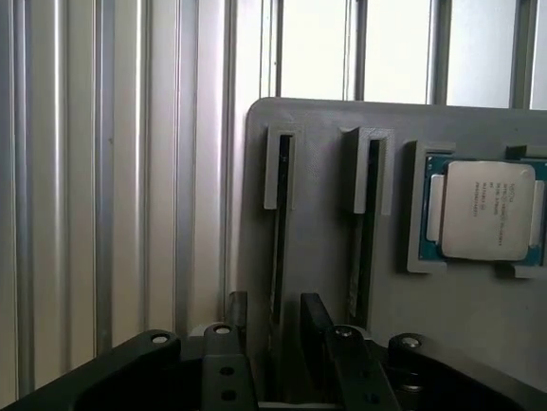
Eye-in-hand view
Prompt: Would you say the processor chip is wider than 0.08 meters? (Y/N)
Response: N

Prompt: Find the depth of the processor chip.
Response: Approx. 0.157 meters

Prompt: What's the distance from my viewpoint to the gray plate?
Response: Approx. 0.172 meters

